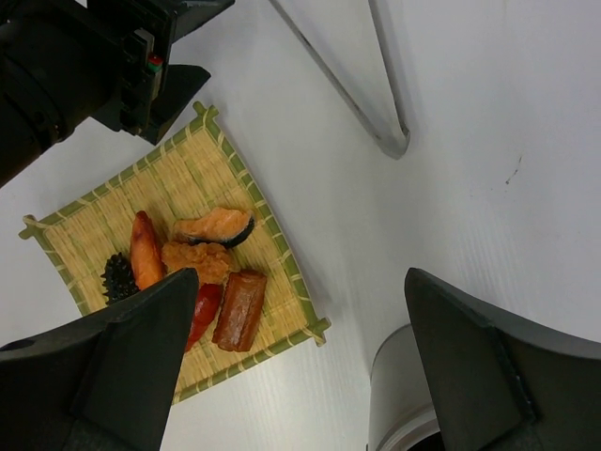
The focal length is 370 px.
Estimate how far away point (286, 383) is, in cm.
32.0
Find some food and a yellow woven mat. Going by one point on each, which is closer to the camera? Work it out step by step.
Food: pixel (211, 264), depth ≈ 29.2 cm
Yellow woven mat: pixel (179, 179), depth ≈ 33.1 cm
Comparison: 29.2 < 33.1
Closer to the camera: food
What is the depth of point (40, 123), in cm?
18.1
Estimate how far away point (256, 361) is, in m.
0.31
